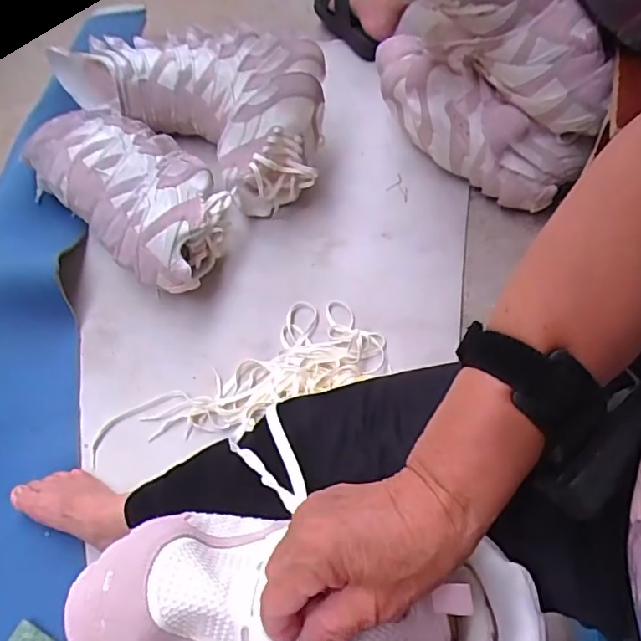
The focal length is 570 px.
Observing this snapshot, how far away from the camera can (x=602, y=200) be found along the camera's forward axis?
0.859 feet

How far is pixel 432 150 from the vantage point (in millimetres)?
896

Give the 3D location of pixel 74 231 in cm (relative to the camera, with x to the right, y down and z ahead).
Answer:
(-37.8, -13.7, 88.1)

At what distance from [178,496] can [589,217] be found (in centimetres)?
45.5

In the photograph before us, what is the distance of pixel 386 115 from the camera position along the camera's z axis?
1.00 meters

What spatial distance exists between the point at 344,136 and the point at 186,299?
0.39 meters

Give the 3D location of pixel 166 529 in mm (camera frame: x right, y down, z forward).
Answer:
(-90, 122, 334)

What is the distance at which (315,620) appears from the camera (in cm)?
28.2

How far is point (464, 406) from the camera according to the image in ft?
0.90

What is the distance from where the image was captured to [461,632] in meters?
0.34

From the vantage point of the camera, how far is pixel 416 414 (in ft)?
1.27

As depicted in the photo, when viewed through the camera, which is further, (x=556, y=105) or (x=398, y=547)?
(x=556, y=105)

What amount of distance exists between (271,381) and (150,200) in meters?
0.29

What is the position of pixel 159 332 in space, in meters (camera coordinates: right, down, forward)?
(-0.232, 0.018, 0.825)

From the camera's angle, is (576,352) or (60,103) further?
(60,103)

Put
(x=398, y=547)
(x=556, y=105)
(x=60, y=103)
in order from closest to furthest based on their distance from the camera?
(x=398, y=547) < (x=556, y=105) < (x=60, y=103)

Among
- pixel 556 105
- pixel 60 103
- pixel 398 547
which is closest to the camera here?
pixel 398 547

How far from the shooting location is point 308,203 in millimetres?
900

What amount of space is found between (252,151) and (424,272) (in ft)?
1.04

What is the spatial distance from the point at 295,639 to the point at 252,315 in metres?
0.58

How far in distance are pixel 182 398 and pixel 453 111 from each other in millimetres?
571

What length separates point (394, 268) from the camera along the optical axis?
88.9cm
